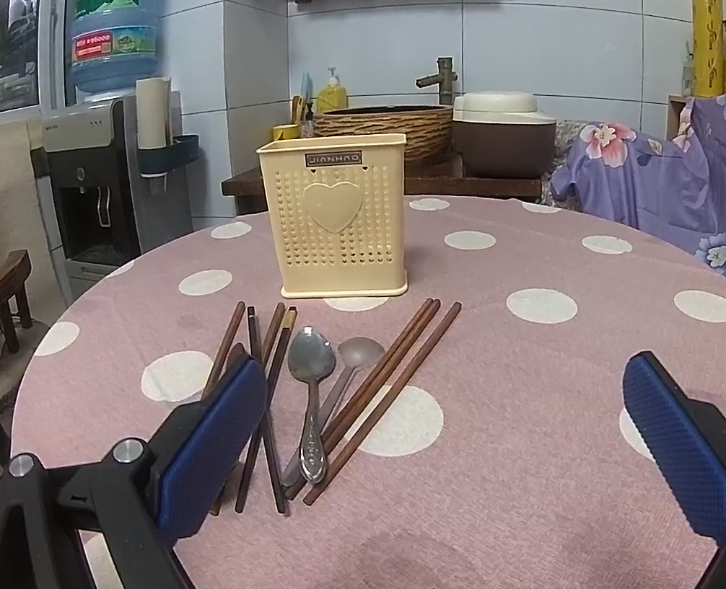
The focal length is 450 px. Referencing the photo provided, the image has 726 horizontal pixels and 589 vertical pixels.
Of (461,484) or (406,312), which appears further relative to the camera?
(406,312)

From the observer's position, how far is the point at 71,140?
90.2 centimetres

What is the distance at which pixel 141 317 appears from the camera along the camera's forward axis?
447 millimetres

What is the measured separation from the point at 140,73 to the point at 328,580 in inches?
47.19

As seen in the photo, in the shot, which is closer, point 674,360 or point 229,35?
point 674,360

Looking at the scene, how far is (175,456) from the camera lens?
0.076m

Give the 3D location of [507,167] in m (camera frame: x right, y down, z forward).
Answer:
(0.307, -0.271, 0.886)

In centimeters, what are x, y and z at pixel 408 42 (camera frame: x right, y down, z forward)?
(12.2, -79.0, 123.2)

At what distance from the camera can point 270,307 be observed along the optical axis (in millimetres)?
454

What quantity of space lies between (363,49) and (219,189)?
64.4cm

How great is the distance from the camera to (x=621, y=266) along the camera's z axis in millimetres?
458

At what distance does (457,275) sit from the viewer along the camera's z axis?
0.488 metres

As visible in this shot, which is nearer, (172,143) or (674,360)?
(674,360)

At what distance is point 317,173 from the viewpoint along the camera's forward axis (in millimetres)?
408

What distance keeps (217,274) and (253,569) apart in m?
0.407

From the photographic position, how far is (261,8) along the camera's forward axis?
3.664 feet

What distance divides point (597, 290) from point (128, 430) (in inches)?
17.70
